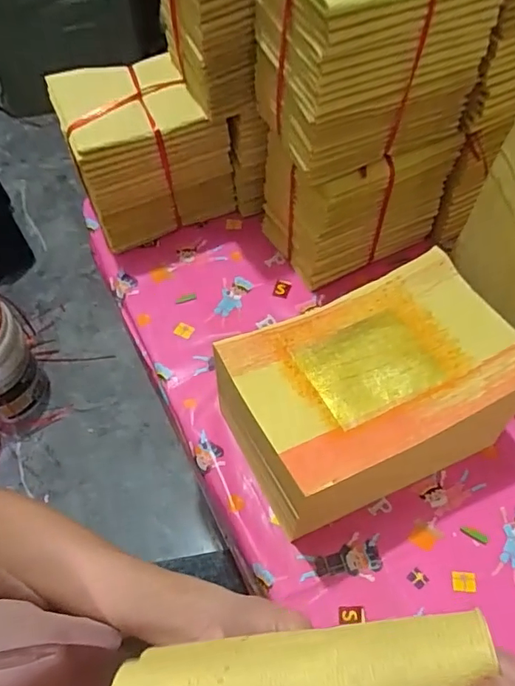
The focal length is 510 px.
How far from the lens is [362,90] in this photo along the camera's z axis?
47.1cm

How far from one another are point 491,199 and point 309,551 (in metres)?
0.349

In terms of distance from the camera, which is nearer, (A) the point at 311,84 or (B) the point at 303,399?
(B) the point at 303,399

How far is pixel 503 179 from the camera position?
46.8cm

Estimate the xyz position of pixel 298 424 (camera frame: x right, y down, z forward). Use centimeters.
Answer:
(3.3, 7.4, 40.1)

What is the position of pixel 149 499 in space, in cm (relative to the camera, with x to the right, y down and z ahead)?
(-28.4, 43.7, 127.4)

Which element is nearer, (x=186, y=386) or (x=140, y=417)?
(x=186, y=386)

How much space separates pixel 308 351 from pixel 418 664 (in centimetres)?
30.7

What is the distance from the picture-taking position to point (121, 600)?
0.323 meters

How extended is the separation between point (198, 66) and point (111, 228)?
18.9 cm

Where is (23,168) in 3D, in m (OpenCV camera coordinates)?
(-0.839, -0.553, 2.040)

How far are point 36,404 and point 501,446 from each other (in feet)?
4.039

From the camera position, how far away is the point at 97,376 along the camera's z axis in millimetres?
1472

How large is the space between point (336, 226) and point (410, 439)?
24.9cm

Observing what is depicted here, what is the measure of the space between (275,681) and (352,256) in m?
0.498

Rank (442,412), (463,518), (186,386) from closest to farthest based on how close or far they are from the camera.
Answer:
(442,412)
(463,518)
(186,386)

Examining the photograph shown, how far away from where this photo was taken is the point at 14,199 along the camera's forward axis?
188.3 centimetres

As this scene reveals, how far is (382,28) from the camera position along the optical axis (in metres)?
0.440

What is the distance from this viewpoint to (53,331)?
157.6 cm

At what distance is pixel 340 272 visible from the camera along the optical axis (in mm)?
629

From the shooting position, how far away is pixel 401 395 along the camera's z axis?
422 mm

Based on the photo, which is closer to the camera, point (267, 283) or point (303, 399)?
point (303, 399)

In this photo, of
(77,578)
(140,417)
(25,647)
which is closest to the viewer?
(25,647)
